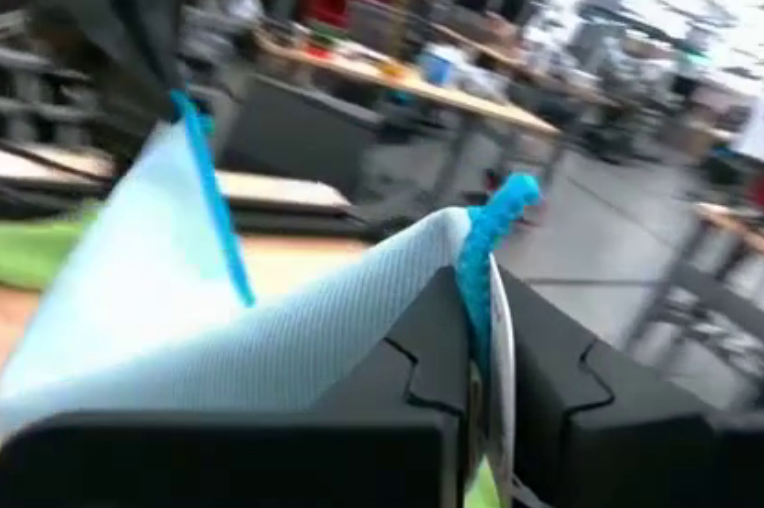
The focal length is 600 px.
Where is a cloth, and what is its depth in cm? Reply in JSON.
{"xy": [4, 254], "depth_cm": 53.0}
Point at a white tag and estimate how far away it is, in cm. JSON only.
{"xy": [502, 397], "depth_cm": 8.1}
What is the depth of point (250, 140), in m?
2.21
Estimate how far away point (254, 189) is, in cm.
88.8
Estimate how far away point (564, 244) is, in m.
3.91
